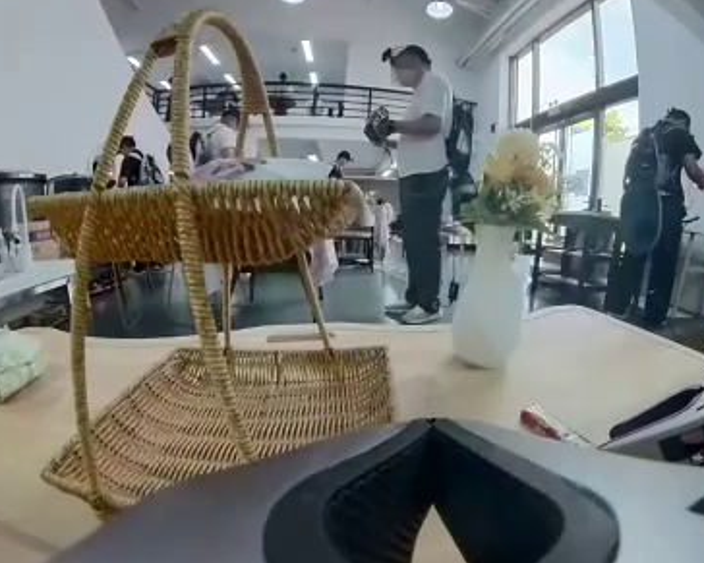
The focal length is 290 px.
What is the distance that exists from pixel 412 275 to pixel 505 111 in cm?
525.3

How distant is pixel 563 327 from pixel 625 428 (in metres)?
0.377

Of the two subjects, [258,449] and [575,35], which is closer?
[258,449]

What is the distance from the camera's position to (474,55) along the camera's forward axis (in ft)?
15.507

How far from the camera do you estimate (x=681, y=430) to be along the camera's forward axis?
0.095 meters

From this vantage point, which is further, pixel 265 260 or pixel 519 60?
pixel 519 60

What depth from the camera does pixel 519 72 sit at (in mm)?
4437

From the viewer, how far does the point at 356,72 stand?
5.379m

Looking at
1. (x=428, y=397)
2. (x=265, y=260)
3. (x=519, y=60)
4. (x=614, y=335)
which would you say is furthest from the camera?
(x=519, y=60)

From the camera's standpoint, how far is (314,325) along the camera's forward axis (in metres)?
0.560

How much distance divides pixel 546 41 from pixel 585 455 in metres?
6.558

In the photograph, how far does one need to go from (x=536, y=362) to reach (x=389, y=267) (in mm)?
3256

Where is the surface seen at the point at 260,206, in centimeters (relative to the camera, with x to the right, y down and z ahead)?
(-3.9, -3.1, 12.3)

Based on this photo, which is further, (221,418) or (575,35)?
(575,35)

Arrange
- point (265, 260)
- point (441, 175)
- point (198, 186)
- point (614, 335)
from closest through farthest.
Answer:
point (198, 186)
point (265, 260)
point (614, 335)
point (441, 175)

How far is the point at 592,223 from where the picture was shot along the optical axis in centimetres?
170.3

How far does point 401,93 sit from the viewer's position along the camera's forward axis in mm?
5463

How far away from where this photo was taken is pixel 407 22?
4.718m

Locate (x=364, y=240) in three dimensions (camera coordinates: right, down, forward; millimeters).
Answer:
(142, -485, 3471)

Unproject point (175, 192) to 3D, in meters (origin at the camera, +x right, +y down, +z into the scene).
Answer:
(-0.077, -0.037, 0.120)

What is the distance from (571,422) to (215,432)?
1.167 ft

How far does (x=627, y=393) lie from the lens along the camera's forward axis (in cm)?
25.1

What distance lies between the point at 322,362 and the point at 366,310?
1661mm
